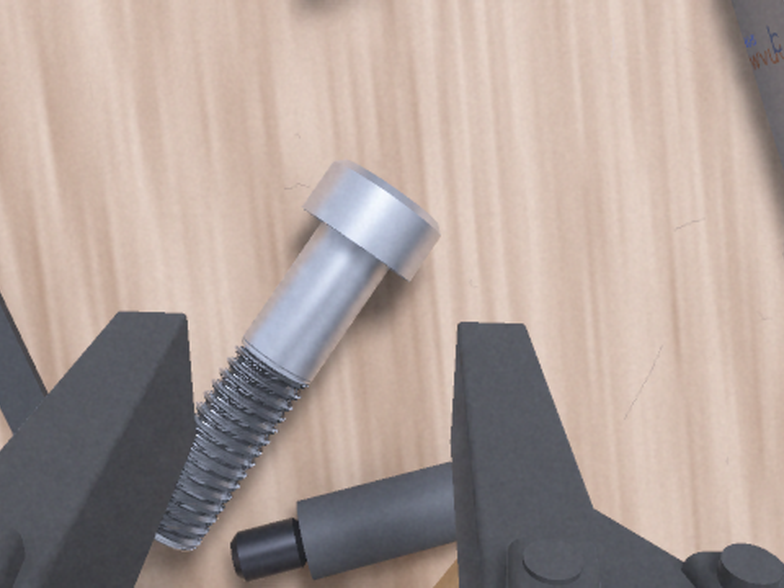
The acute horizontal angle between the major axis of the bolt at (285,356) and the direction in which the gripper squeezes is 57°.
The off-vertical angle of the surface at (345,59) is 90°.
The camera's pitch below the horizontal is 82°.
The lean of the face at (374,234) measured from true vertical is 86°.
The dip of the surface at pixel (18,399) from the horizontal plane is 0°.
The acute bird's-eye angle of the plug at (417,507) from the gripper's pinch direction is 14°.
